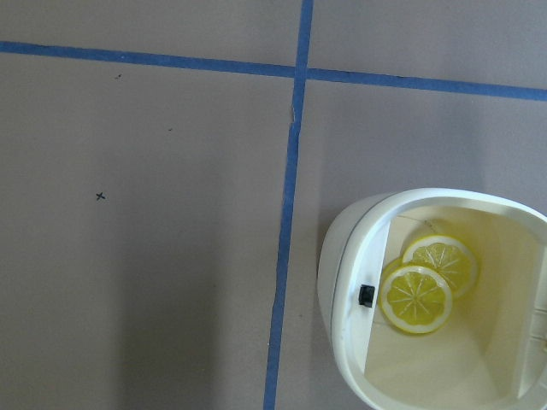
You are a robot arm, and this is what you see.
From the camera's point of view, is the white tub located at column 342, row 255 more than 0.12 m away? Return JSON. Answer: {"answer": true}
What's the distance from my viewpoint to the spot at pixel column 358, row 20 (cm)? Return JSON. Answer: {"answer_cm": 35.0}
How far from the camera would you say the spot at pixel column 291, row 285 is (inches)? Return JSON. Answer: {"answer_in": 14.0}
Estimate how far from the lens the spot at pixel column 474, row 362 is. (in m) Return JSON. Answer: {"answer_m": 0.295}
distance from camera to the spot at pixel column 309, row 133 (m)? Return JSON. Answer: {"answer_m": 0.352}
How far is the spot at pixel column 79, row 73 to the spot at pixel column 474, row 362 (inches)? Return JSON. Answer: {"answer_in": 15.8}
